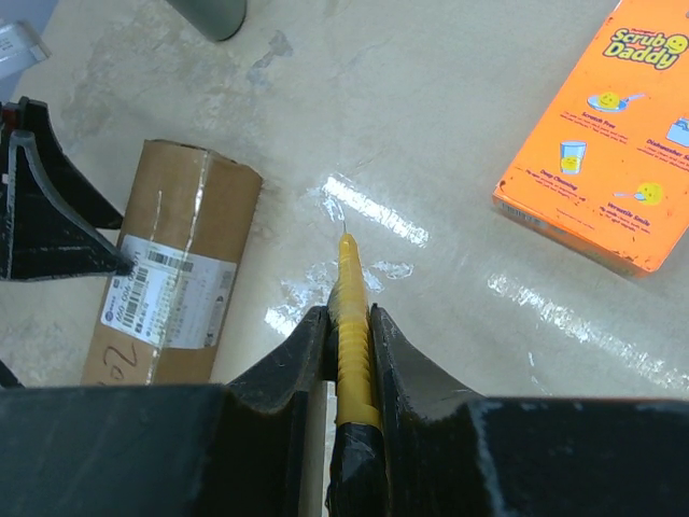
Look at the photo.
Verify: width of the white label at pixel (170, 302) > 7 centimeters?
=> Yep
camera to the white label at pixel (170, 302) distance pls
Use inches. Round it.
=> Around 13 inches.
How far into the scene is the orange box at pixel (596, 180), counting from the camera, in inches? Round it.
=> That's 10 inches.
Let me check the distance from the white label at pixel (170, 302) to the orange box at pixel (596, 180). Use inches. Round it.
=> My estimate is 12 inches.
